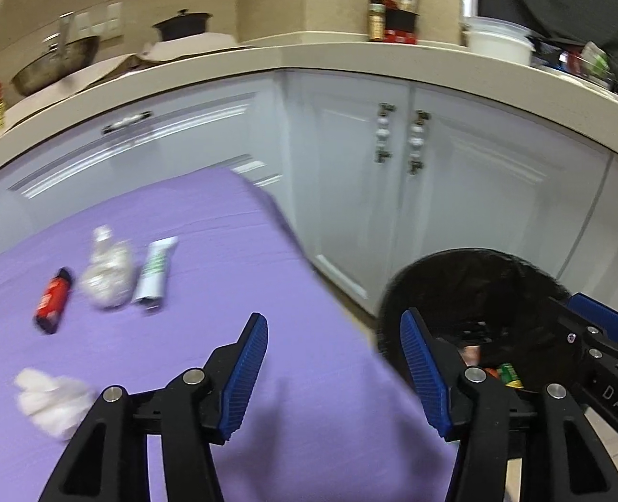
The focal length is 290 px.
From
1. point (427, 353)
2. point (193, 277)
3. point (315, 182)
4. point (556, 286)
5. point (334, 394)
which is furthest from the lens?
point (315, 182)

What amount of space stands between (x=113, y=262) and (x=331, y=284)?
2.760 ft

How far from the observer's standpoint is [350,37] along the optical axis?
74.8cm

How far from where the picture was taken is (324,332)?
0.602 ft

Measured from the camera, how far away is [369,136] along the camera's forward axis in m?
0.546

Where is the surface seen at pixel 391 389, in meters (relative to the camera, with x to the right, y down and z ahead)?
(0.046, 0.079, 0.150)

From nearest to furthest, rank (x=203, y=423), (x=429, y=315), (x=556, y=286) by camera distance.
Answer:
(x=203, y=423) → (x=556, y=286) → (x=429, y=315)

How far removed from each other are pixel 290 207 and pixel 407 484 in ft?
2.860

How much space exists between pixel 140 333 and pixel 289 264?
129 mm

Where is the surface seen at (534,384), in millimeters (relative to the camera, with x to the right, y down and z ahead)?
(281, 174, 262)

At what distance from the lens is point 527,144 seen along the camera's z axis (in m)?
0.302

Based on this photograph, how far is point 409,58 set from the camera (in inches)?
14.39

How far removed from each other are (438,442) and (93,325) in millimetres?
255

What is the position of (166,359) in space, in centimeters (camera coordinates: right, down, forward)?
(-9.3, 7.0, 16.5)

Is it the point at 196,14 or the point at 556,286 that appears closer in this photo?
the point at 556,286

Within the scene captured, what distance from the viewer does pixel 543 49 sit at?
19.05 inches

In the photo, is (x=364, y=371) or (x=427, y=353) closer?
(x=427, y=353)

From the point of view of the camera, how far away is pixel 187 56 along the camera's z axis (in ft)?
1.728

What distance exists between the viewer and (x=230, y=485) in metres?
0.109

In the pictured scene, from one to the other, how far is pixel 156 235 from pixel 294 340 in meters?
0.191

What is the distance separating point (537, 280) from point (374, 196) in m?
0.386

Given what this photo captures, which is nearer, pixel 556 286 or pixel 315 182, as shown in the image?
pixel 556 286

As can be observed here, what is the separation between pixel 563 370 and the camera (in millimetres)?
225
